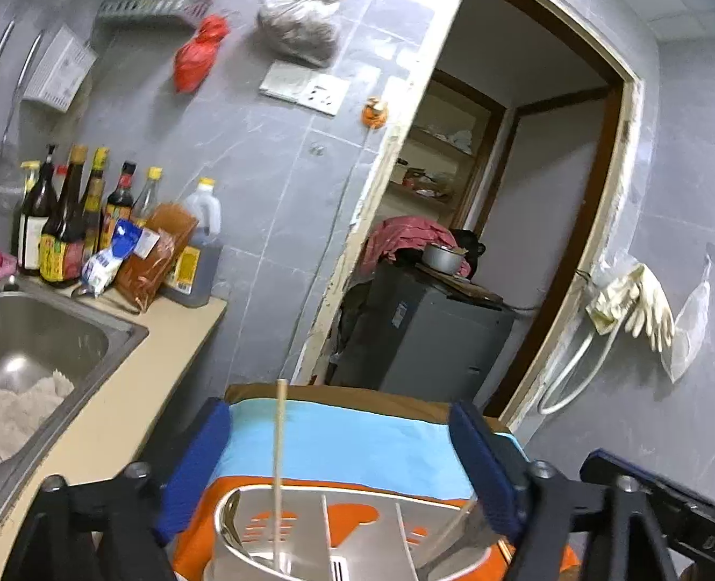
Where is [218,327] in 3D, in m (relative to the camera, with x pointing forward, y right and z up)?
(0.724, -0.324, -0.083)

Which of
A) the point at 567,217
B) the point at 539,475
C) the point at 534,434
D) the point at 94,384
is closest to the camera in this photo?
the point at 539,475

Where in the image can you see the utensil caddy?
(323, 580)

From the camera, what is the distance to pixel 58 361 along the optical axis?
39.9 centimetres

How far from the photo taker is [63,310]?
39.2 cm

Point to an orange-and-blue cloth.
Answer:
[345, 440]

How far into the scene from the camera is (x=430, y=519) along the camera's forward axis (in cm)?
20.1

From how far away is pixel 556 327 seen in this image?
0.92m

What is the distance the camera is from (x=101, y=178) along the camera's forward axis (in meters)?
0.54

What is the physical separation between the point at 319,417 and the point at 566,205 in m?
1.36

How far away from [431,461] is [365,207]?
0.52 m

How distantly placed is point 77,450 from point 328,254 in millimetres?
601

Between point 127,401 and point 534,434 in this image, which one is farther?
point 534,434

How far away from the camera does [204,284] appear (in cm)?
61.7

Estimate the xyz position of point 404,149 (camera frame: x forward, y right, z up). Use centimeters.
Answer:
(197.7, 30.7, 90.6)

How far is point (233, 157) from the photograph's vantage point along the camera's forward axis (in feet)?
2.05

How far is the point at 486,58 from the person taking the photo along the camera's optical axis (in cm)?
161.7

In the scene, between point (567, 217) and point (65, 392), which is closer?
point (65, 392)

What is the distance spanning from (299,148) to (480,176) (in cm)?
162.3
